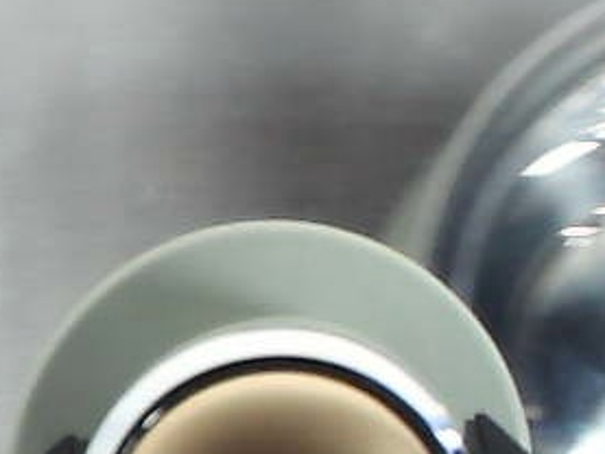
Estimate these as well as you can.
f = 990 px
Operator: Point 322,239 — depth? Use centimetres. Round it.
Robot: 12 cm
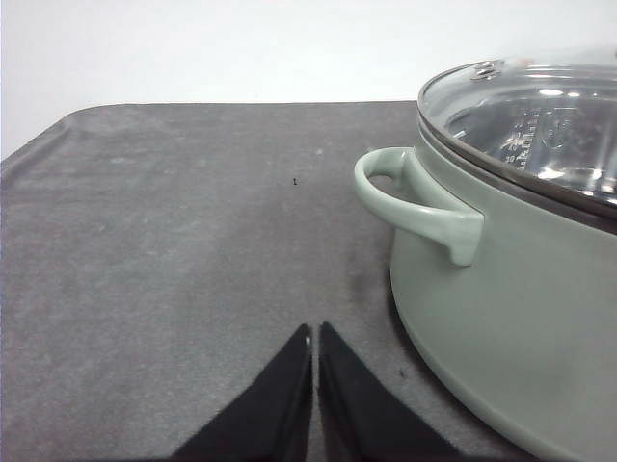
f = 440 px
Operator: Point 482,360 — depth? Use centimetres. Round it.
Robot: 20 cm
